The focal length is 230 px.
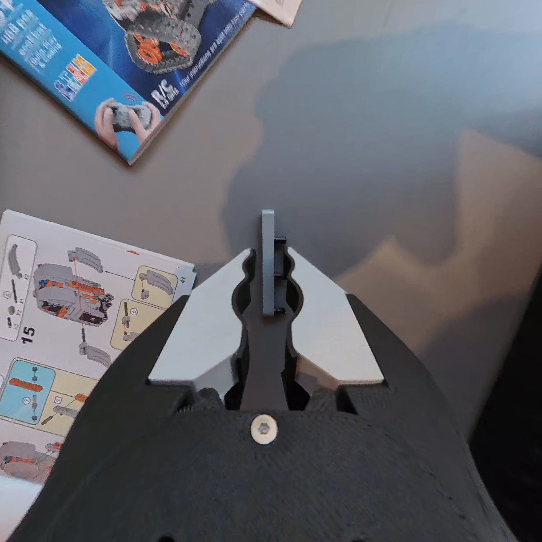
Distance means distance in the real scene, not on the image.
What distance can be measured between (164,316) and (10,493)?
212mm

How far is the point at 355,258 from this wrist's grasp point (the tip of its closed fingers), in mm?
60

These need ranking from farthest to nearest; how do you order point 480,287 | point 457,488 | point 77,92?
point 480,287, point 77,92, point 457,488

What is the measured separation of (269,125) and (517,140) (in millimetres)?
167

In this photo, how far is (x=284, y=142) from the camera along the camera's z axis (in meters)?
0.149

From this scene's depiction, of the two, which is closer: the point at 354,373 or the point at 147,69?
the point at 354,373

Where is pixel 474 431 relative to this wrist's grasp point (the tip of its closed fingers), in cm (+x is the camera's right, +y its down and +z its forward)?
(15.4, 13.6, 1.9)

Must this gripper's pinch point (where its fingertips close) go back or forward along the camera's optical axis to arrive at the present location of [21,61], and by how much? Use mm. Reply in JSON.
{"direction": "back", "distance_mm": 20}

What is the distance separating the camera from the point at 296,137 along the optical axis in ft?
0.488

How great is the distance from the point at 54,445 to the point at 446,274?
0.972ft

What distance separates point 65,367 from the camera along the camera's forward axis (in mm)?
156

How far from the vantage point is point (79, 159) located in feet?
0.476

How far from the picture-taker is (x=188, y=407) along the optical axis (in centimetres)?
6.3

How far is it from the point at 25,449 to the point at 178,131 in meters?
0.237

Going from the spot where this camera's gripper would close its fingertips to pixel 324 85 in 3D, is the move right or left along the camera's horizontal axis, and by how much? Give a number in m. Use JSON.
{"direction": "right", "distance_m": 0.035}

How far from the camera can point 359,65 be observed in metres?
0.145

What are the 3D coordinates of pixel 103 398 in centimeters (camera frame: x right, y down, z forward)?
(-4.4, 3.3, 6.0)

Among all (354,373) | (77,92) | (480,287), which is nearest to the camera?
(354,373)

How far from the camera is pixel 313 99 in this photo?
0.481 ft

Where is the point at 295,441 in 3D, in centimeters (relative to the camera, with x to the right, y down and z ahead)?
(0.5, 3.6, 4.8)

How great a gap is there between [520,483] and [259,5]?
0.354 meters

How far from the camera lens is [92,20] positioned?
13.3 cm

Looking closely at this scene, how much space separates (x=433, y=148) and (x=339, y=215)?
0.250 feet

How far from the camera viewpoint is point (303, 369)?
7.0cm

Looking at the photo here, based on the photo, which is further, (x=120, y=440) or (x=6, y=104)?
(x=6, y=104)

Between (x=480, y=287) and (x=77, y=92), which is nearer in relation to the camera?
(x=77, y=92)

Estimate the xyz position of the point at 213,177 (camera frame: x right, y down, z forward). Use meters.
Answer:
(-0.038, -0.062, 0.149)
